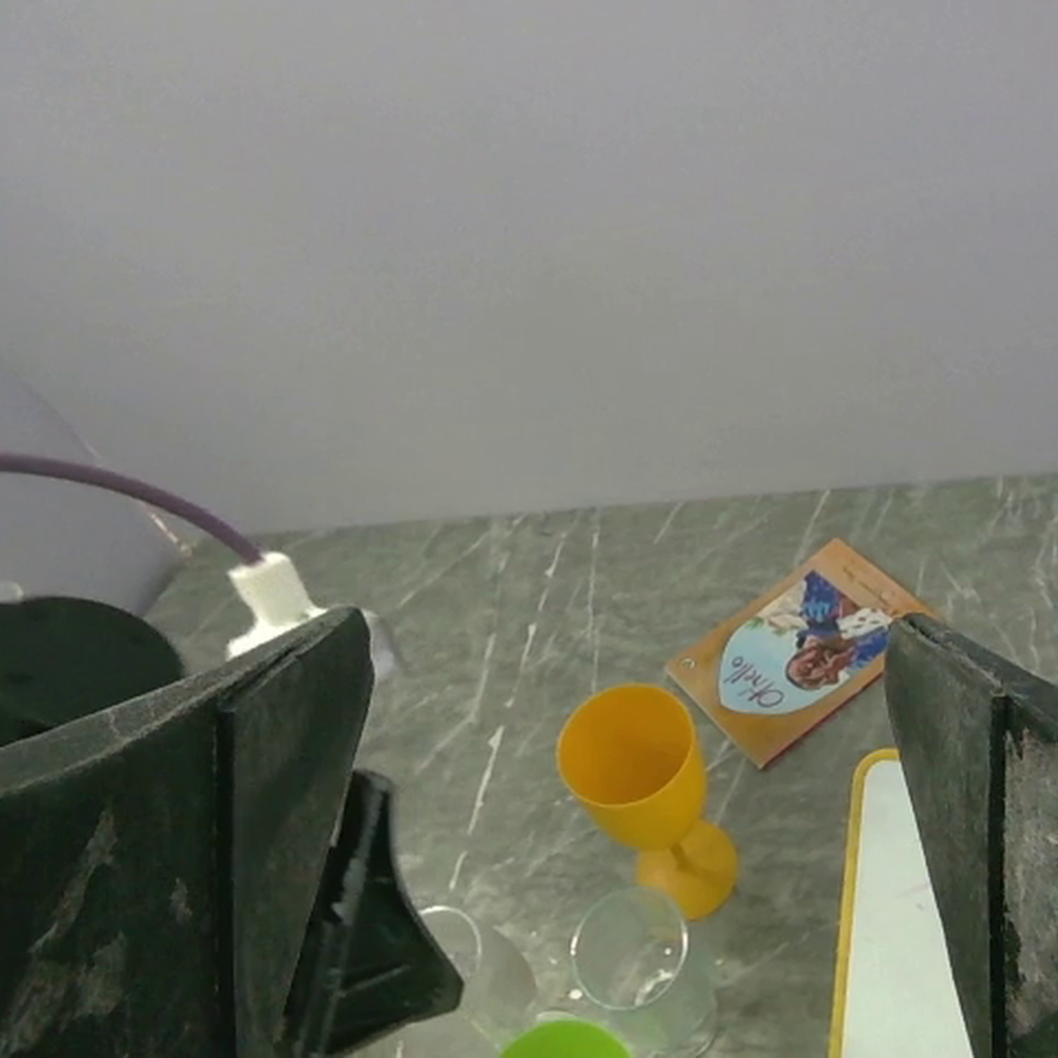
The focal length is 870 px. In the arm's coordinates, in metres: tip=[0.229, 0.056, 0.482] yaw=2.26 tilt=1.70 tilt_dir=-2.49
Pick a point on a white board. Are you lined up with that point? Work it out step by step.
White board: pixel (895, 992)
Where the gripper would land if lowered straight down: below the image
Offset right in the image ≈ 0.030 m
Offset up in the image ≈ 0.069 m
Image right, in the arm's axes = (cos(yaw), sin(yaw)) = (cos(2.26), sin(2.26)) = (-0.636, 0.772)
Image up, in the arm's axes = (-sin(yaw), cos(yaw)) = (-0.772, -0.636)
Move = offset right × image right + offset up × image up = 0.030 × (-0.636, 0.772) + 0.069 × (-0.772, -0.636) = (-0.072, -0.021) m
New position = tip + move = (0.229, 0.056) + (-0.072, -0.021) = (0.157, 0.035) m
Distance to move = √((-0.072)² + (-0.021)²) = 0.075 m
Lined up (within 0.02 m)? 0.075 ≥ 0.02, so no
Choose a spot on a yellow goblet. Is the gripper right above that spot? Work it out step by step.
Yellow goblet: pixel (627, 750)
Where the gripper would land if lowered straight down: below the image
Offset right in the image ≈ -0.111 m
Offset up in the image ≈ 0.210 m
Image right, in the arm's axes = (cos(yaw), sin(yaw)) = (cos(2.26), sin(2.26)) = (-0.636, 0.772)
Image up, in the arm's axes = (-sin(yaw), cos(yaw)) = (-0.772, -0.636)
Move = offset right × image right + offset up × image up = -0.111 × (-0.636, 0.772) + 0.210 × (-0.772, -0.636) = (-0.092, -0.219) m
New position = tip + move = (0.229, 0.056) + (-0.092, -0.219) = (0.137, -0.163) m
Distance to move = √((-0.092)² + (-0.219)²) = 0.238 m
Lined up (within 0.02 m)? 0.238 ≥ 0.02, so no
